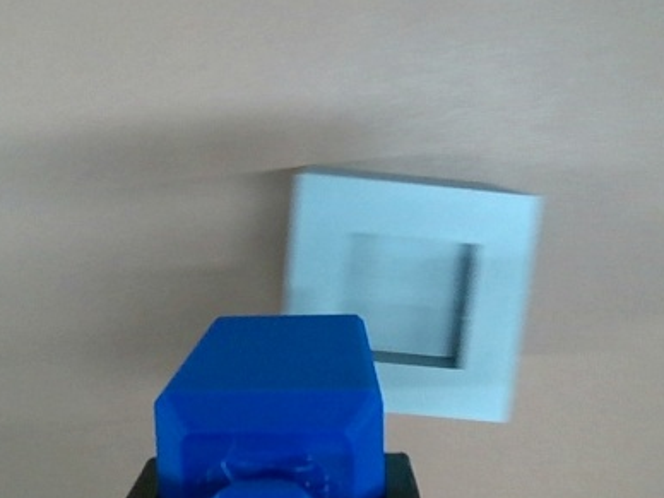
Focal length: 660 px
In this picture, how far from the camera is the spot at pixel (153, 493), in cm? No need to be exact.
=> 13 centimetres
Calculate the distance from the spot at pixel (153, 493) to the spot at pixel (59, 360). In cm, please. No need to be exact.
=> 23 centimetres
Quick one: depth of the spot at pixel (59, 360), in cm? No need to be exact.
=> 34 centimetres
